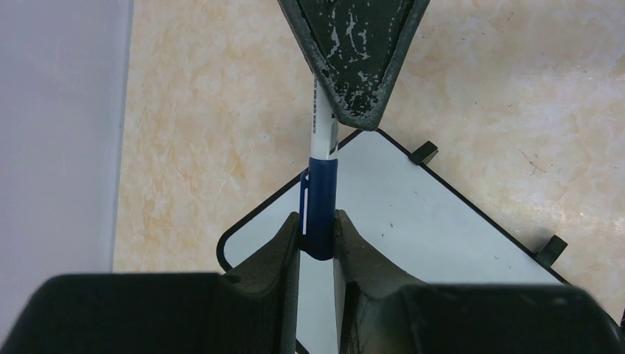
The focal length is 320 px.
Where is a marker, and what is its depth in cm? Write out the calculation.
Pixel: (318, 180)
Edges: (308, 168), (337, 169)
Size in pixels = √((337 − 308)² + (169 − 168)²) = 29 px
Actual size ≈ 1.1 cm
Depth = focal length × actual size / size in pixels = 320 × 1.1 / 29 = 12.1 cm
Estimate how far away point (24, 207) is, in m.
0.467
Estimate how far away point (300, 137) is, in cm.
41.5
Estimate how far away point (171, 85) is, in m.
0.505
